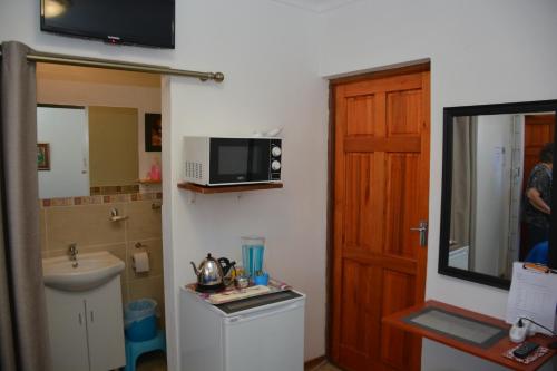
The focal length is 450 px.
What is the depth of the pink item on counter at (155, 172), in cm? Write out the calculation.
Edge pixels: (155, 163), (155, 181)
Physical size ≈ 14.3 cm
Size in the image = 181 - 163 = 18 px
Depth = focal length · physical size / size in the image = 450 · 14.3 / 18 = 357.5 cm
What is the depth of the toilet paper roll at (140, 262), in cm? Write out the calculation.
Edge pixels: (141, 251), (141, 273)
Physical size ≈ 16.9 cm
Size in the image = 273 - 251 = 22 px
Depth = focal length · physical size / size in the image = 450 · 16.9 / 22 = 345.7 cm
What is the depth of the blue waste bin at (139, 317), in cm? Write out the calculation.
Edge pixels: (142, 298), (142, 341)
Physical size ≈ 32.1 cm
Size in the image = 341 - 298 = 43 px
Depth = focal length · physical size / size in the image = 450 · 32.1 / 43 = 335.9 cm
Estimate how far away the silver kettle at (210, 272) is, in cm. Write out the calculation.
Edge pixels: (190, 263), (236, 263)
Physical size ≈ 26.3 cm
Size in the image = 236 - 190 = 46 px
Depth = focal length · physical size / size in the image = 450 · 26.3 / 46 = 257.3 cm
